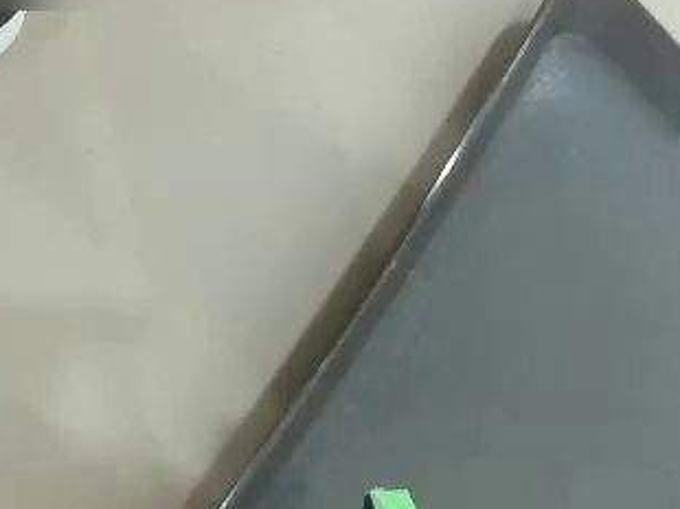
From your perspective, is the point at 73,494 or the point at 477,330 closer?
the point at 73,494

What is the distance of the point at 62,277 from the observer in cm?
24.6

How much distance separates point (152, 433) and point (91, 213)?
75mm

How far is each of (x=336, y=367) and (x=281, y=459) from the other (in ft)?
0.121

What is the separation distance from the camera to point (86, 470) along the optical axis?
240 millimetres

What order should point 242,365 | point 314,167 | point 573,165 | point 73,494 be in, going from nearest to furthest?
point 73,494 → point 242,365 → point 314,167 → point 573,165

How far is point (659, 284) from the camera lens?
34.1 centimetres

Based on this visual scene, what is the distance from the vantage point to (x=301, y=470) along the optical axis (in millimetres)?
265

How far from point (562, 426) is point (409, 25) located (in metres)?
0.172

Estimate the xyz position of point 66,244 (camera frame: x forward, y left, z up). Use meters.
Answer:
(0.248, 0.088, 0.003)

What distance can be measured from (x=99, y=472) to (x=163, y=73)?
0.138 metres

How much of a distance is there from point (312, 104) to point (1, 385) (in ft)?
0.486

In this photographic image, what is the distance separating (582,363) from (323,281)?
118 mm

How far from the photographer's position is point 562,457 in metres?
0.309

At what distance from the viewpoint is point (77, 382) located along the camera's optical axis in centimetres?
24.3

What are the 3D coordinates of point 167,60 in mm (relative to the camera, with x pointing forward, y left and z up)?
(270, 60, 69)

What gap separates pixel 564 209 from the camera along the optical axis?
324 mm

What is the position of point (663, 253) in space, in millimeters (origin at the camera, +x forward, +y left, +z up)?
(345, -149, 1)

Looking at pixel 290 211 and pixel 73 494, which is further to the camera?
pixel 290 211

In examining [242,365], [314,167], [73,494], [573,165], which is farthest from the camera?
[573,165]

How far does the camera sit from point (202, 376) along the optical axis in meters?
0.259

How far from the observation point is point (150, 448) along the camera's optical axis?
249mm
